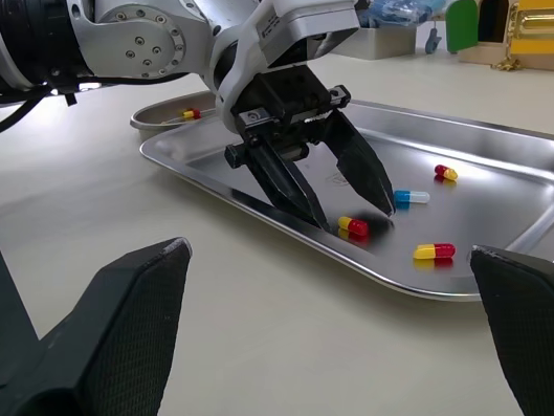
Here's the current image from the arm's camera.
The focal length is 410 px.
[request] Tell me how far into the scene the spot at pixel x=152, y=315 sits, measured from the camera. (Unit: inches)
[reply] 3.0 in
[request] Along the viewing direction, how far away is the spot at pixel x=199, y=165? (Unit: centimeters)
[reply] 35.9 cm
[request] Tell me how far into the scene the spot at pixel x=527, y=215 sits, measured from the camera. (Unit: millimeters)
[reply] 239 mm
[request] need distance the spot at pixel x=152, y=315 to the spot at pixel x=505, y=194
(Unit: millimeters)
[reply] 258 mm
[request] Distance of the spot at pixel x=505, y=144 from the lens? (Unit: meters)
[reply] 0.302 m
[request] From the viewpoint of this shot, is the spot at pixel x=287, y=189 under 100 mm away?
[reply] No
